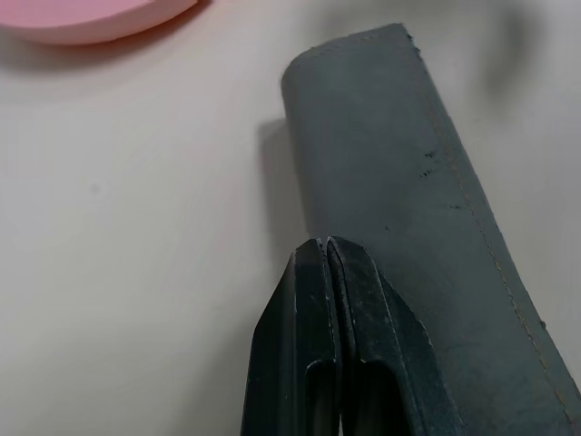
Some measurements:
What's the camera depth reading for point [455, 140]?
10.9 centimetres.

What's the z-distance of point [511, 398] from the camera?
Somewhere near 7.6 centimetres.

In terms of distance to the camera, which is greater: point [307, 183] or point [498, 323]?
I think point [307, 183].

How much distance separates the camera from point [506, 85]?
Point [506, 85] sits about 16.7 centimetres away.

From the camera, how far is point [352, 83]?
Maybe 12.6 centimetres.

